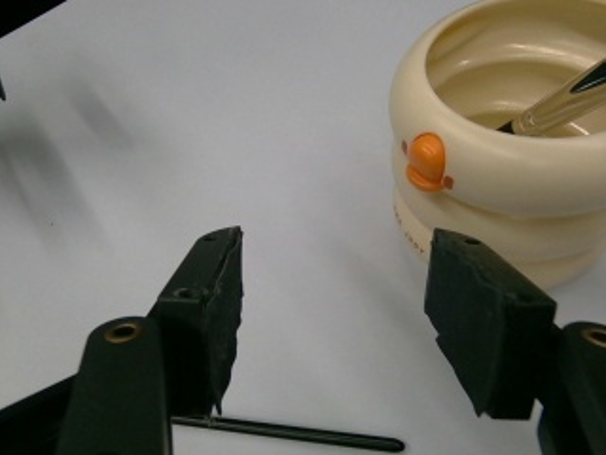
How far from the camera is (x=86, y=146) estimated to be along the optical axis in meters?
0.34

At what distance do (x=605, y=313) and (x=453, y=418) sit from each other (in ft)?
0.28

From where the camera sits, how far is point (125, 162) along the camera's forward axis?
31.6cm

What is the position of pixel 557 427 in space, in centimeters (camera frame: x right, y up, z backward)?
(4.0, -3.2, -6.5)

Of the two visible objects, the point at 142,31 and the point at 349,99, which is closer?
the point at 349,99

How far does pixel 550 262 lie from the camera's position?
0.17m

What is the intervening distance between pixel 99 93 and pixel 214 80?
0.12 m

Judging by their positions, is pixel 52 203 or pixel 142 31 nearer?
pixel 52 203

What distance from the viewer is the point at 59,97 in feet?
1.27

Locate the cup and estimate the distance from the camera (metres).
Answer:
[546, 143], 0.128 metres

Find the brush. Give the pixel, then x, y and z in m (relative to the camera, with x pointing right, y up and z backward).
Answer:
(601, 71), at (0.103, 0.054, -0.143)

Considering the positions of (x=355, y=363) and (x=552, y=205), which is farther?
(x=355, y=363)

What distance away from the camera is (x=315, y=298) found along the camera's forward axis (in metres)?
0.22

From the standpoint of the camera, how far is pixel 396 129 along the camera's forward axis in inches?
6.30

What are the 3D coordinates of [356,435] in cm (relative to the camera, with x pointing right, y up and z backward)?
(2.4, -9.2, -18.3)

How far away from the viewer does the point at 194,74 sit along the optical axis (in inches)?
14.03

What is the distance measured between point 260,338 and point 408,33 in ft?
0.84

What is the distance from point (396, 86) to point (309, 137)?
0.13m

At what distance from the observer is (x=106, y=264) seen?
267 millimetres
